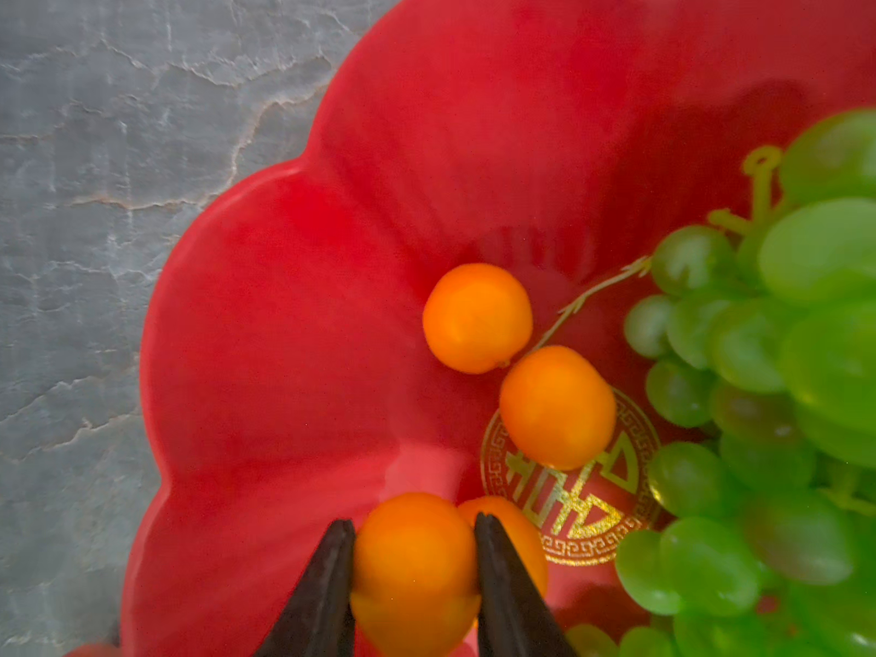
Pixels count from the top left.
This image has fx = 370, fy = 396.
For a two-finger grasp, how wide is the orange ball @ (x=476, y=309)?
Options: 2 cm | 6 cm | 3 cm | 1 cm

3 cm

